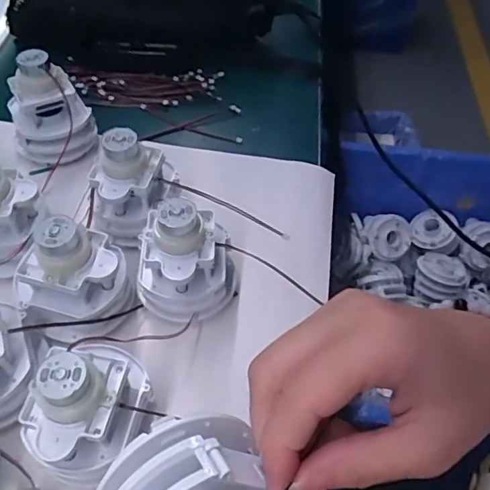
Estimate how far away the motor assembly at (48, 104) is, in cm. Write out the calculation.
Endpoints: (41, 49), (41, 164)
Real size ≈ 9.5 cm
Size in pixels = 164 - 49 = 115 px
Focal length ≈ 500 px
Distance from the camera = focal length × real size / size in pixels = 500 × 9.5 / 115 = 41.3 cm
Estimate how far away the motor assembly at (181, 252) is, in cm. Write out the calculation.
Endpoints: (183, 198), (183, 322)
Real size ≈ 8.2 cm
Size in pixels = 322 - 198 = 124 px
Distance from the camera = focal length × real size / size in pixels = 500 × 8.2 / 124 = 33.1 cm
